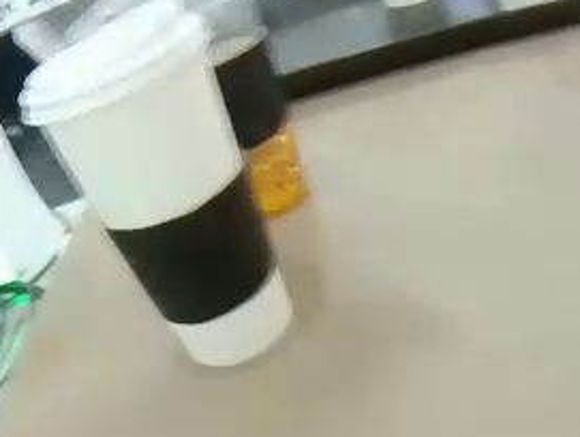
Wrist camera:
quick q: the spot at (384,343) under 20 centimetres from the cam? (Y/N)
N.
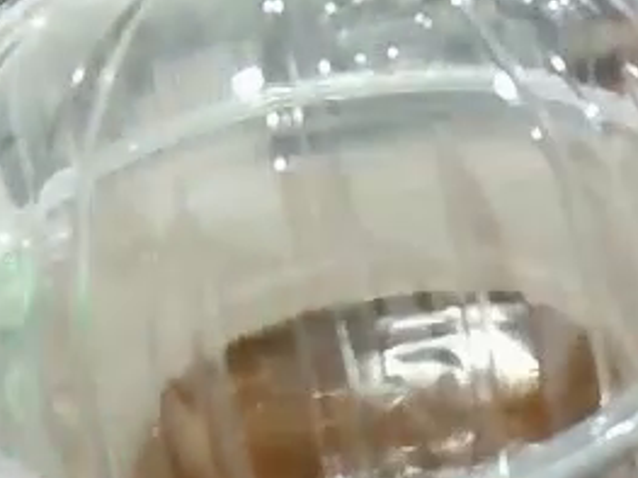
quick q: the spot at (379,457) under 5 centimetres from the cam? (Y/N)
N.
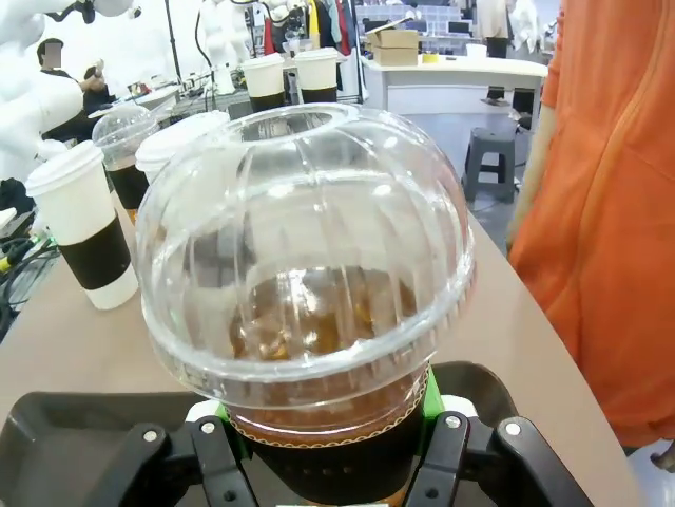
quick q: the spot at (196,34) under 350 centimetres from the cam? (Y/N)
Y.
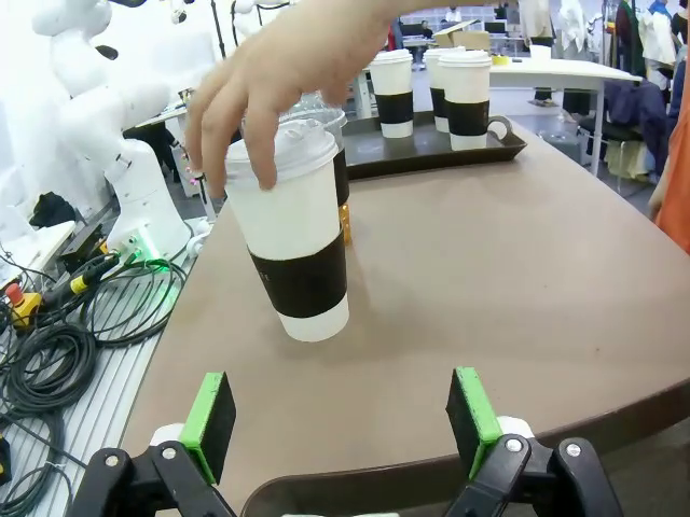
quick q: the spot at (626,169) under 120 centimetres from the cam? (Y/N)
N.
